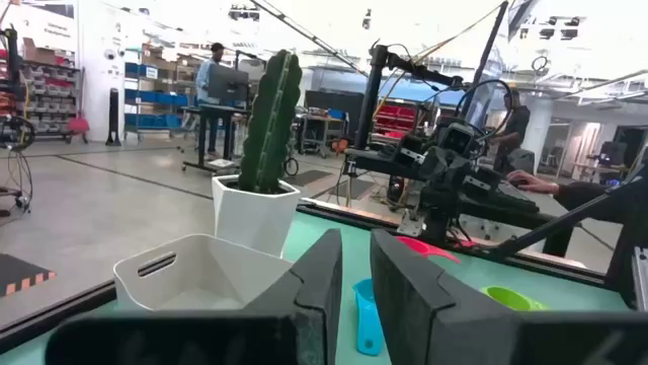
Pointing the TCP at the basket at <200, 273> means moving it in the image down.
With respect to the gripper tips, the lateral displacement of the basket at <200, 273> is 19 cm to the left.
